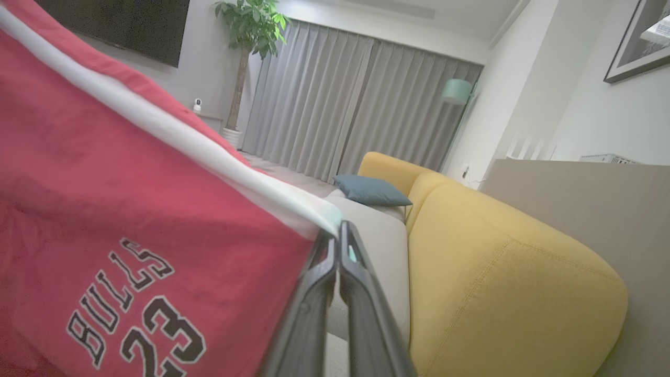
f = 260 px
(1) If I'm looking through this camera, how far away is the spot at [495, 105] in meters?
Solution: approx. 2.00 m
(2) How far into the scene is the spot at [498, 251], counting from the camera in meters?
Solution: approx. 0.50 m
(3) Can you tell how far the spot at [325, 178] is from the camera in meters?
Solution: approx. 3.96 m
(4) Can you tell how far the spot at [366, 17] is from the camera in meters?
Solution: approx. 3.34 m
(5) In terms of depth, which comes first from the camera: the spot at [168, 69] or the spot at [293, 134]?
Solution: the spot at [168, 69]
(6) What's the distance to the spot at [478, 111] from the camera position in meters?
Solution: approx. 2.51 m
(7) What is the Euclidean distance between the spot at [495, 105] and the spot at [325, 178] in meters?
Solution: approx. 2.44 m
